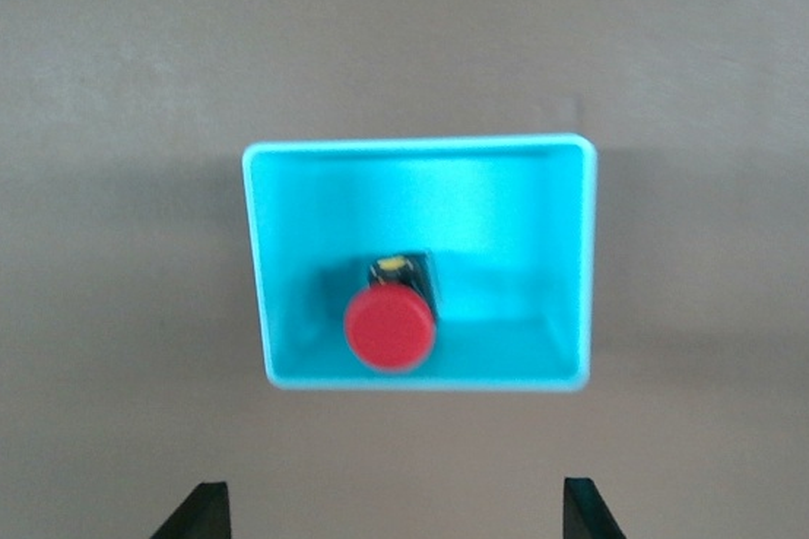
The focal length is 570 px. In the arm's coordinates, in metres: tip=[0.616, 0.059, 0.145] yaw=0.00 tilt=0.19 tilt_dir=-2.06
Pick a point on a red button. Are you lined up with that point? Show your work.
Red button: at (390, 325)
Spot straight below the gripper: (439, 331)
Offset right in the picture: about -0.015 m
Offset up in the picture: about 0.023 m
Picture right, in the arm's axes = (cos(yaw), sin(yaw)) = (cos(0.00), sin(0.00)) = (1.000, 0.000)
Picture up, in the arm's axes = (-sin(yaw), cos(yaw)) = (0.000, 1.000)
Move = offset right * picture right + offset up * picture up = -0.015 * (1.000, 0.000) + 0.023 * (0.000, 1.000) = (-0.015, 0.023) m
New position = tip + move = (0.616, 0.059) + (-0.015, 0.023) = (0.601, 0.082) m
Distance to move = sqrt((-0.015)^2 + 0.023^2) = 0.027 m
Lined up (within 0.02 m)? 0.027 >= 0.02, so no
